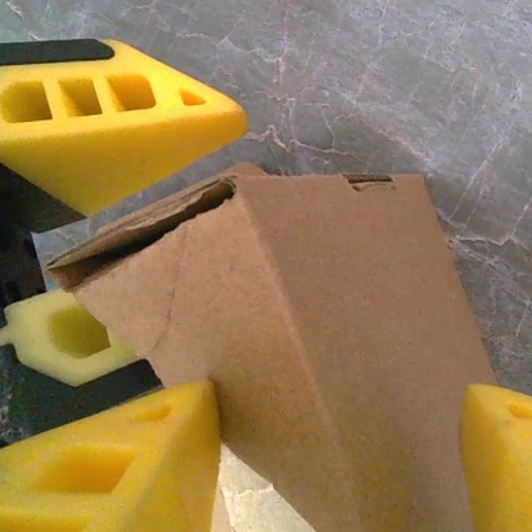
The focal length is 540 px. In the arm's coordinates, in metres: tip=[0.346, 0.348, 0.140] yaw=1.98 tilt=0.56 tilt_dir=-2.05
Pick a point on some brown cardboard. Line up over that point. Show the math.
Brown cardboard: at (305, 293)
Spot straight below the gripper: (343, 409)
Gap right in the picture ~ -0.004 m
Gap up in the picture ~ 0.020 m
Picture right, in the arm's axes = (cos(yaw), sin(yaw)) = (cos(1.98), sin(1.98)) = (-0.398, 0.917)
Picture up, in the arm's axes = (-sin(yaw), cos(yaw)) = (-0.917, -0.398)
Move = gap right * picture right + gap up * picture up = -0.004 * (-0.398, 0.917) + 0.020 * (-0.917, -0.398) = (-0.017, -0.012) m
Target = tip + move = (0.346, 0.348) + (-0.017, -0.012) = (0.329, 0.336) m
Length of the move = sqrt((-0.017)**2 + (-0.012)**2) = 0.021 m
Lined up before the move (within 0.02 m)? 0.021 >= 0.02, so no
